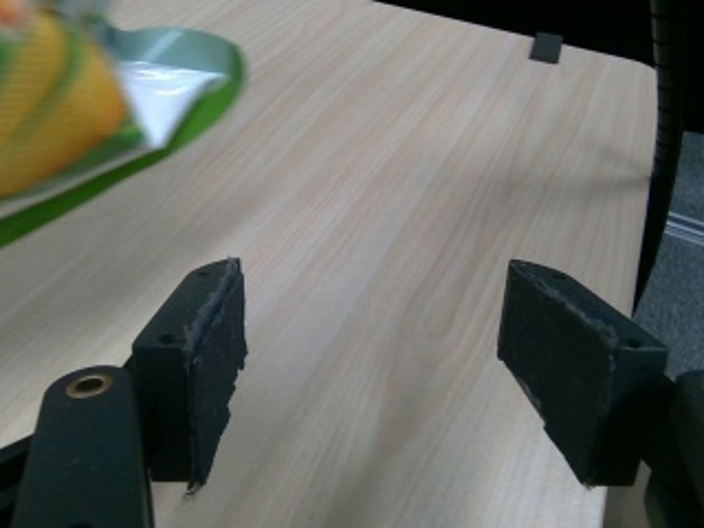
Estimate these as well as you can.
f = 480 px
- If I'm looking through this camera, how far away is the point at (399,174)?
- roughly 261 mm
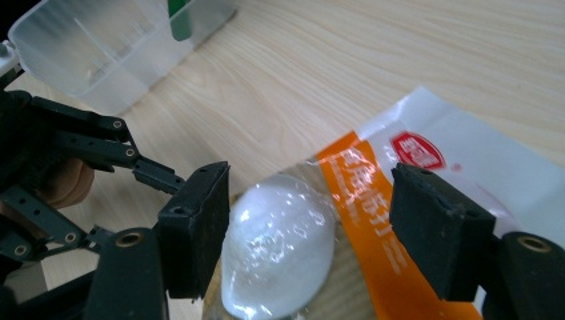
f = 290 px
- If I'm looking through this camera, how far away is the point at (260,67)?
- roughly 312 mm
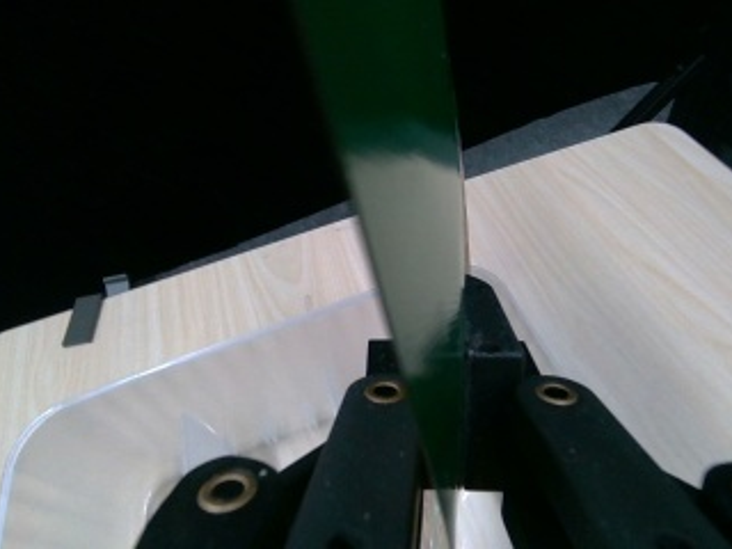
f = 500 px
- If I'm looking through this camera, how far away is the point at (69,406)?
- roughly 235 mm
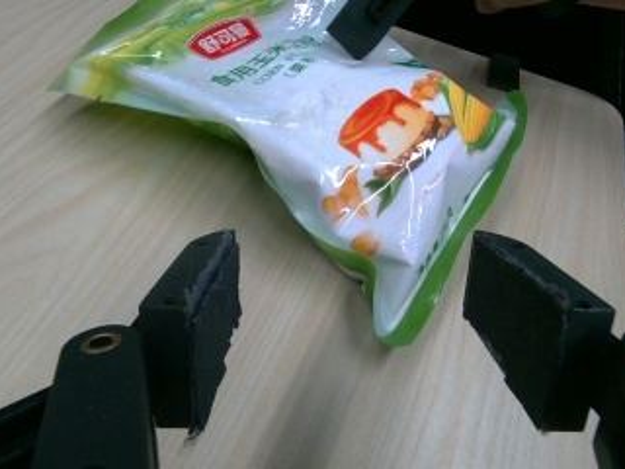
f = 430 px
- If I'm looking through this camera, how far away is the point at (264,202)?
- roughly 201 mm
